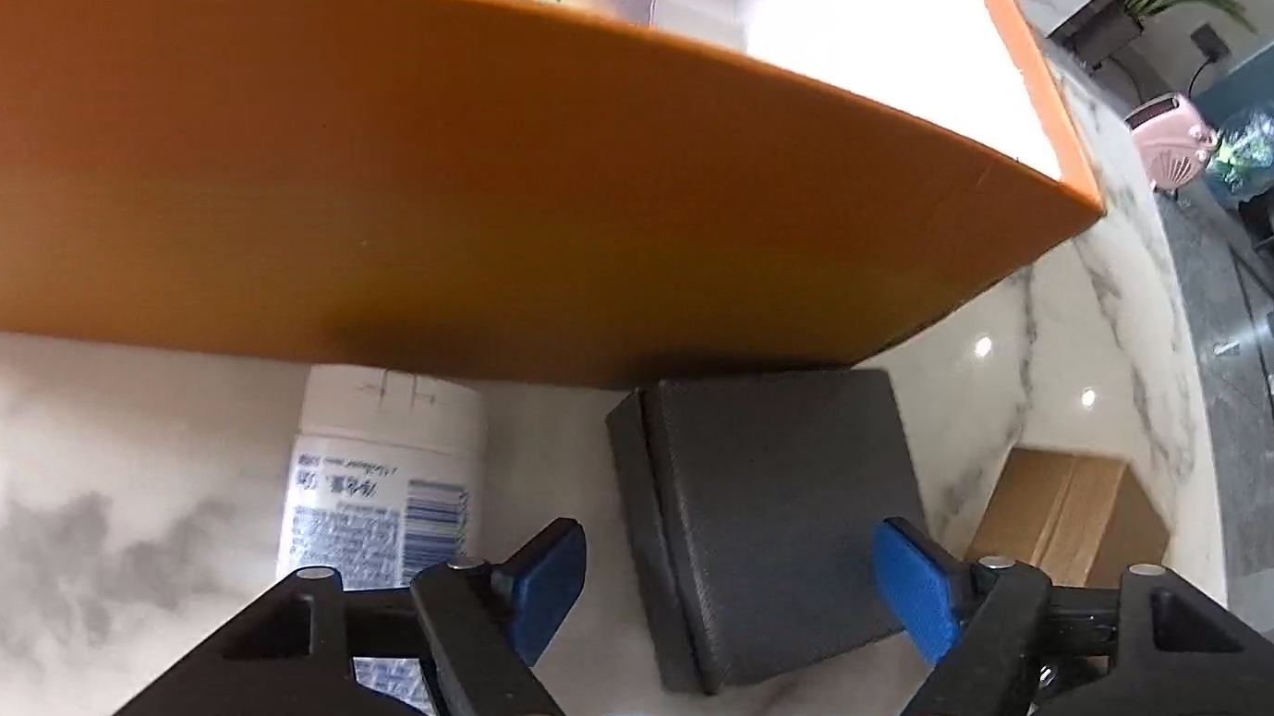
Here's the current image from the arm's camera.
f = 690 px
Q: What would you say the width of the dark grey box at pixel column 770, row 518 is?
A: ~7.1 centimeters.
Q: What's the as-the-crow-flies distance from the white bottle at pixel column 382, row 481 to the orange storage bin at pixel column 456, row 195?
A: ~5.5 centimeters.
Q: From the camera, how far is the white bottle?
A: ~10.9 centimeters.
Q: Now find how far the dark grey box at pixel column 770, row 518 is from the brown cardboard box at pixel column 1066, row 509.
A: ~8.4 centimeters.
